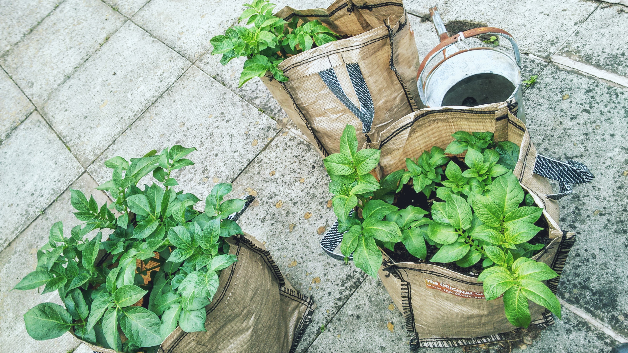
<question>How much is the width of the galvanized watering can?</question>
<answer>about 8.7 in</answer>
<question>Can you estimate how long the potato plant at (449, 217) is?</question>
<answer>about 17.3 in</answer>
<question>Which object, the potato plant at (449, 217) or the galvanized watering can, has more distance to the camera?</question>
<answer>the galvanized watering can</answer>
